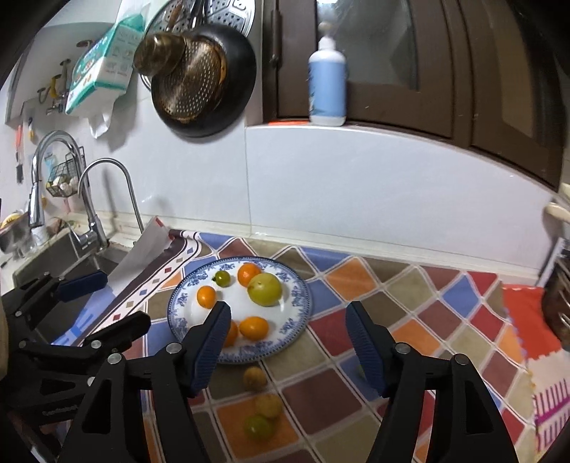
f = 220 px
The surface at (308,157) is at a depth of 33 centimeters.
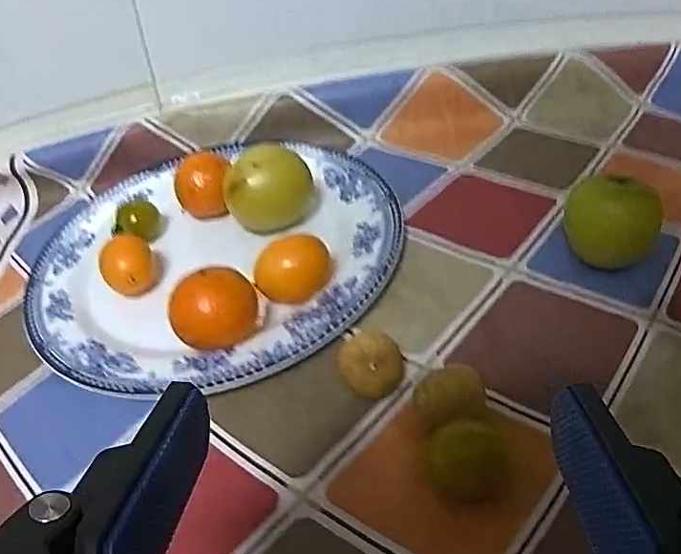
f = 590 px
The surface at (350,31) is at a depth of 40 centimeters.
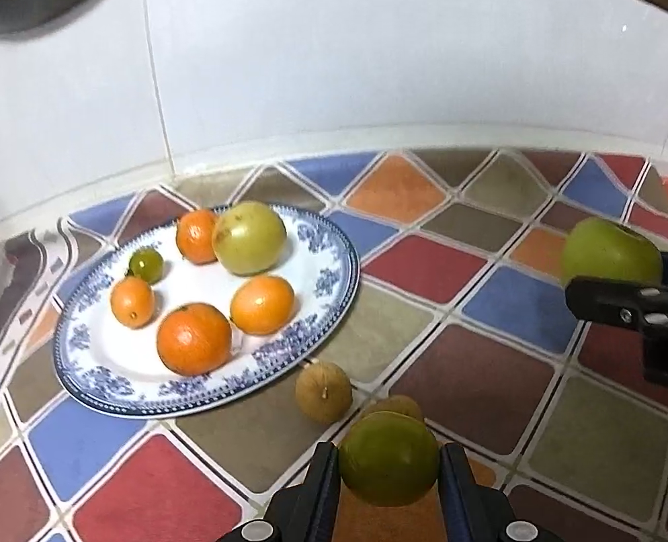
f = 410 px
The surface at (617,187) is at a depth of 37 centimeters.
